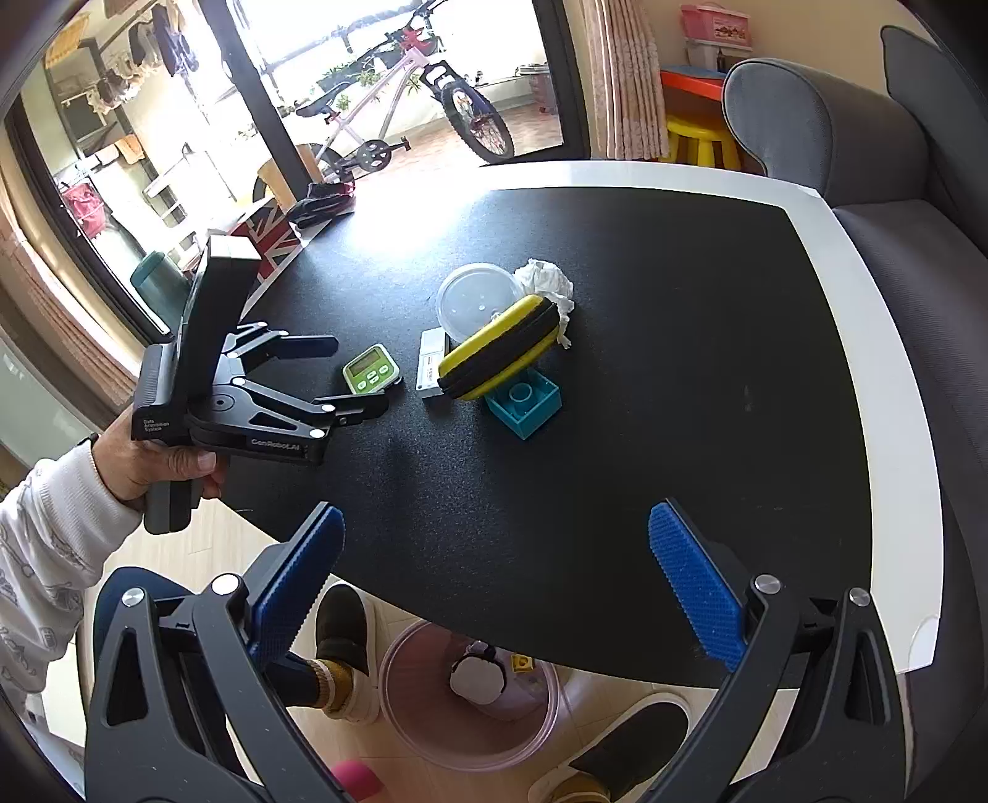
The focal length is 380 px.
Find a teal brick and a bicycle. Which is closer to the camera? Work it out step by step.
Teal brick: pixel (523, 401), depth ≈ 21.0 cm
Bicycle: pixel (392, 106), depth ≈ 122.6 cm
Comparison: 21.0 < 122.6
Answer: teal brick
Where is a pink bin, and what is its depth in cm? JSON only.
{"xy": [470, 698], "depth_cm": 45.1}
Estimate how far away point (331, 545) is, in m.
0.096
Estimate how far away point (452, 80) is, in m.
1.190
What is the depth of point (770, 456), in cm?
17.1
